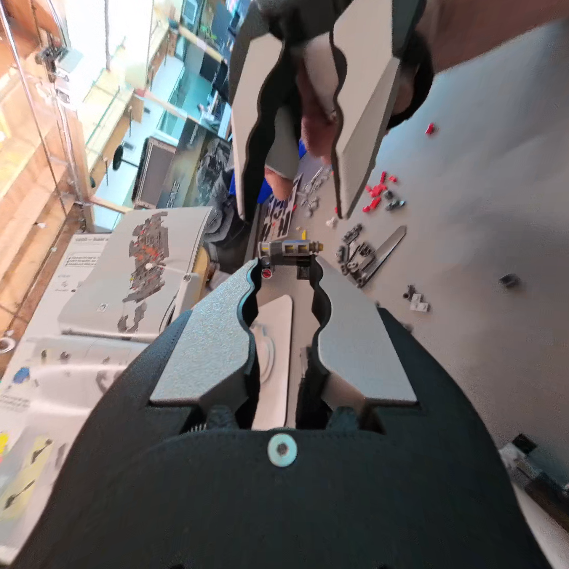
Prompt: Work out how far the grey table near (477, 215) is from the camera's viewpoint. Answer in a sentence.
Response: It's about 20.8 cm away.

Prompt: What's the spatial distance between the small grey brick assembly near (289, 249) and the spot at pixel (22, 478)? Tell me briefly.
Response: About 45.4 cm apart.

Prompt: From the camera, how far is the spot at pixel (504, 293)? Answer in a sentence.
Response: It's roughly 17.7 cm from the lens.

Prompt: What depth does the camera see the spot at pixel (4, 297) at? Answer in a sentence.
Response: It's about 462.2 cm away.

Prompt: How far is the small grey brick assembly near (289, 249) from where the picture was taken? Tell me briefly.
Response: 14.3 cm.

